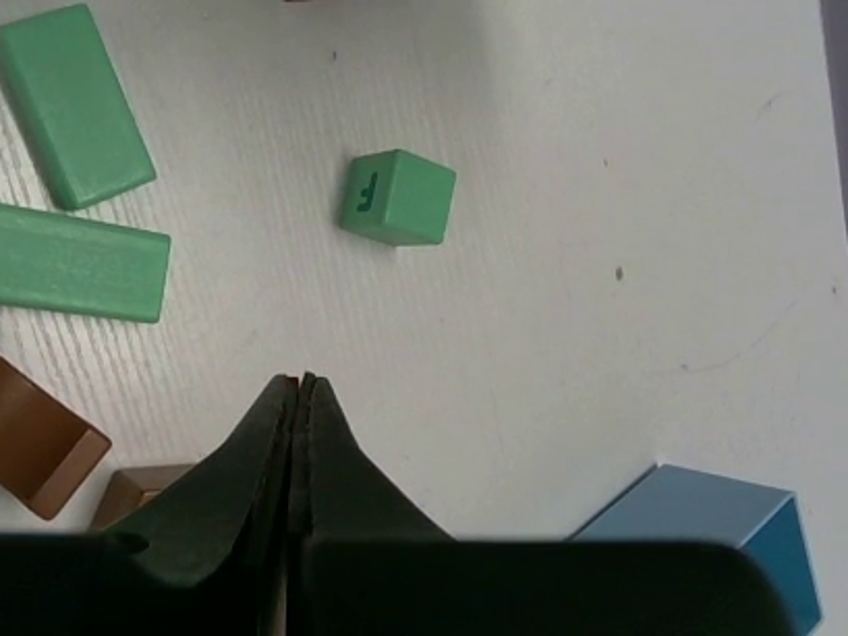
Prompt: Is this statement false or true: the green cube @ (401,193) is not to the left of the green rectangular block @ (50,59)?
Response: True.

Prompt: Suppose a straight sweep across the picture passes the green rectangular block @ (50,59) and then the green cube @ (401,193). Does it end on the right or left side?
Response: Right.

